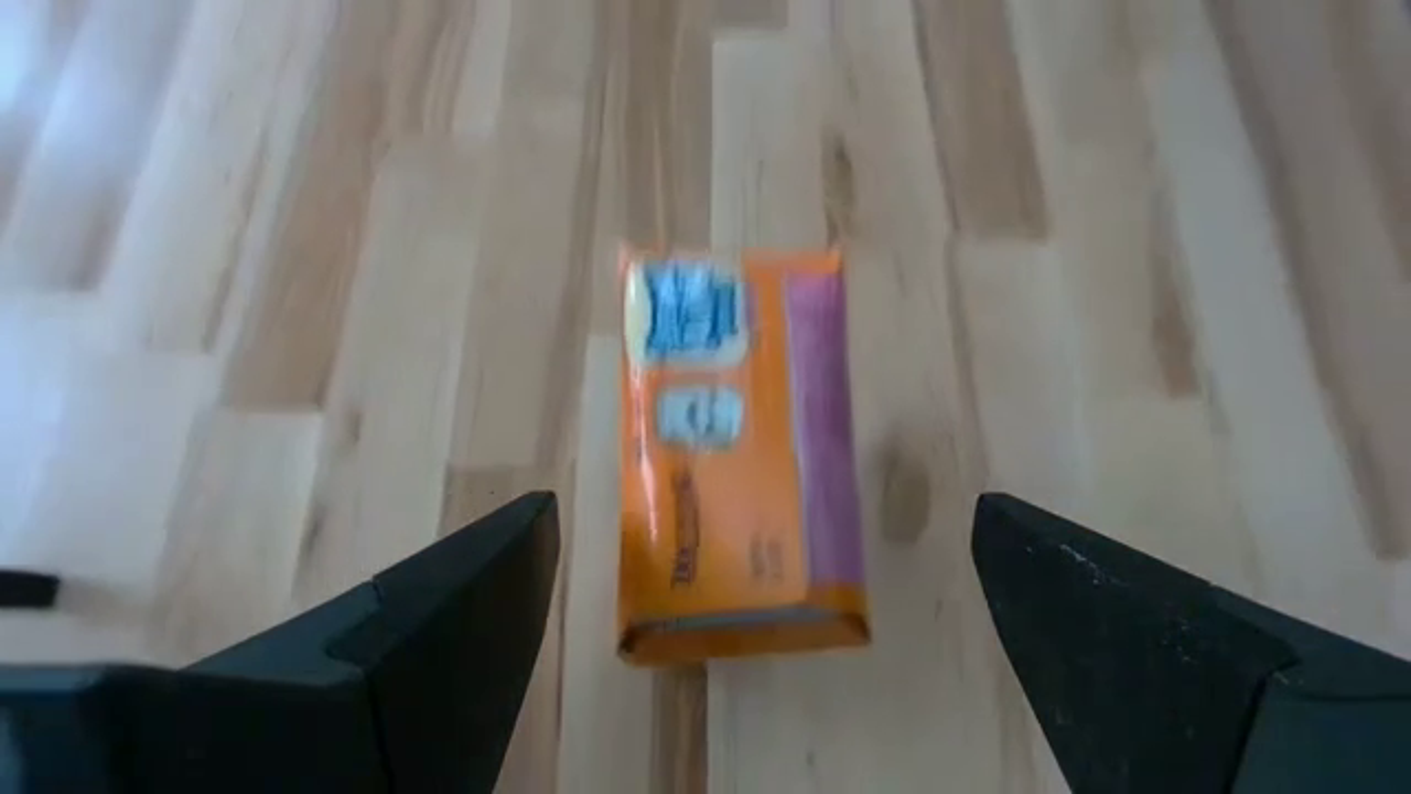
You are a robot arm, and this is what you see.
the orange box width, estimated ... 3.7 centimetres
